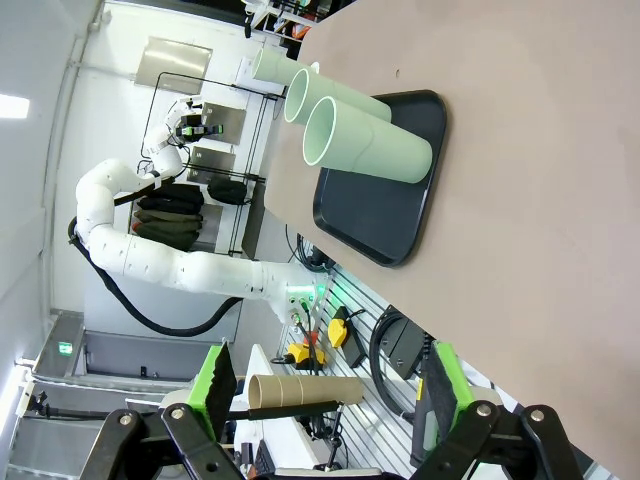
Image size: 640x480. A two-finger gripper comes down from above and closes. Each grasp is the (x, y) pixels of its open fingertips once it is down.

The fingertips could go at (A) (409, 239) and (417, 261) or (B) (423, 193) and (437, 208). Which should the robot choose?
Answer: A

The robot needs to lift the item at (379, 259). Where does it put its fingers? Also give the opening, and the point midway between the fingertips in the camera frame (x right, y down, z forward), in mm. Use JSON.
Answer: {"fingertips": [[376, 270], [383, 245]], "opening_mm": 40, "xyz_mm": [90, 11, 546]}

